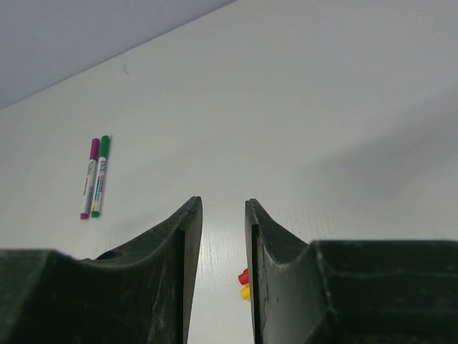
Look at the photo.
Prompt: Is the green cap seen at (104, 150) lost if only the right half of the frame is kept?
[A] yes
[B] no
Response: A

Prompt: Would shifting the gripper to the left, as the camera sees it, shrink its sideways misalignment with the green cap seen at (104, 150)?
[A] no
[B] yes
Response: B

